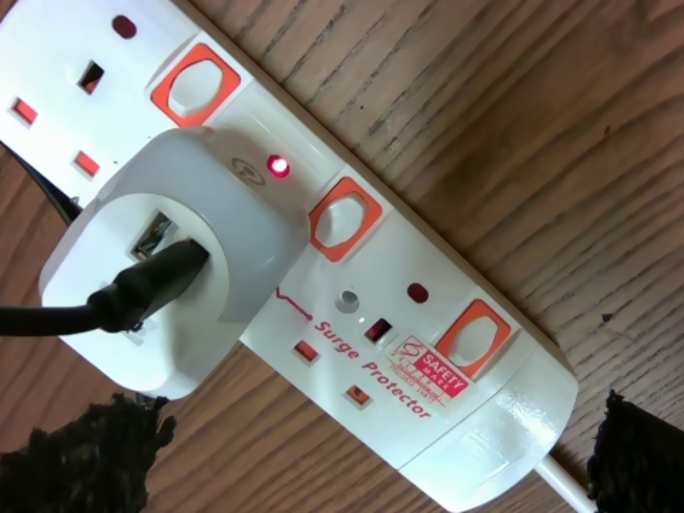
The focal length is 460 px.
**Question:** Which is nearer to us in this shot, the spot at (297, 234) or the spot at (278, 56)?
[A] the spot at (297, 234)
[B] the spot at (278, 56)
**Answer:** [A] the spot at (297, 234)

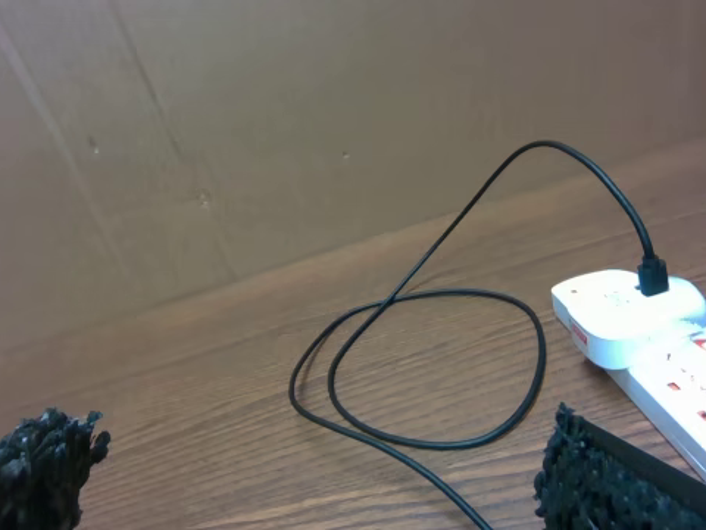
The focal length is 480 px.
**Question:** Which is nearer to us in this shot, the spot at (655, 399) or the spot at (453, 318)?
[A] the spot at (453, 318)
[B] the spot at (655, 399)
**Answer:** [B] the spot at (655, 399)

